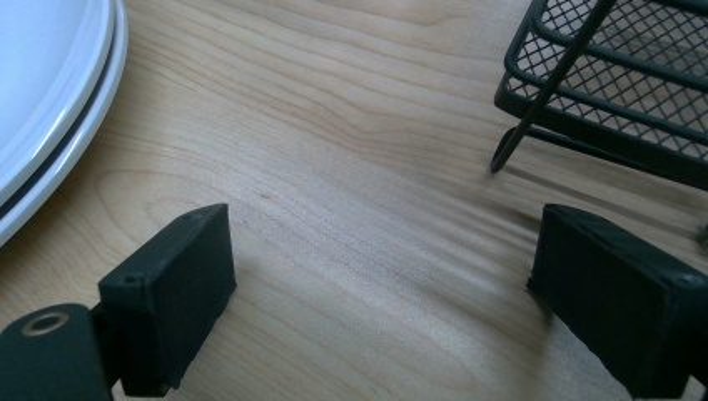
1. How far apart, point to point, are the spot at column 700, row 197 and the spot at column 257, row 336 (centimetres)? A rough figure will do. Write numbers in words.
fourteen centimetres
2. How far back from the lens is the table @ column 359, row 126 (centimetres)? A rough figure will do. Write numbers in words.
thirteen centimetres
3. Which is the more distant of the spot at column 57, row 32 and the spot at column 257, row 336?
the spot at column 57, row 32
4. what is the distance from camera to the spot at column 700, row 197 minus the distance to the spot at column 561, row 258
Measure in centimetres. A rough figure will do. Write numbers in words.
three centimetres
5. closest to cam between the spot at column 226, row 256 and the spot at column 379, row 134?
the spot at column 226, row 256
